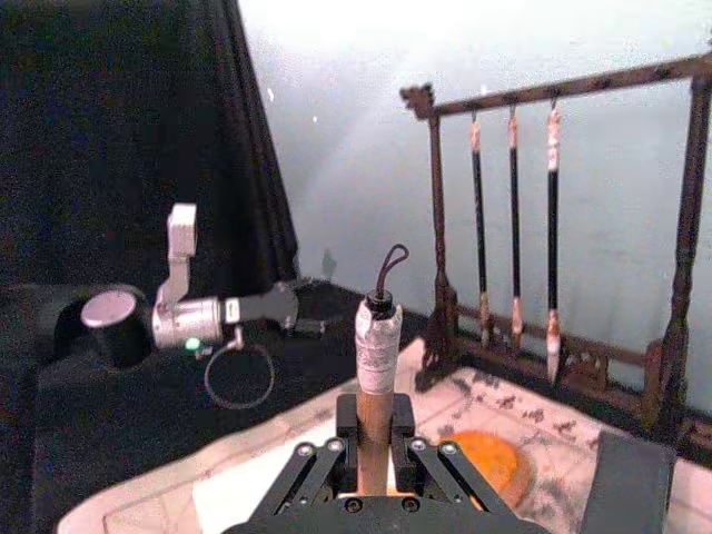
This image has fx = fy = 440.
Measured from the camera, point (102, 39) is 908 millimeters away.
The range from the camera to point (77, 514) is 434 millimeters.
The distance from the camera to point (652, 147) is 432 millimeters.
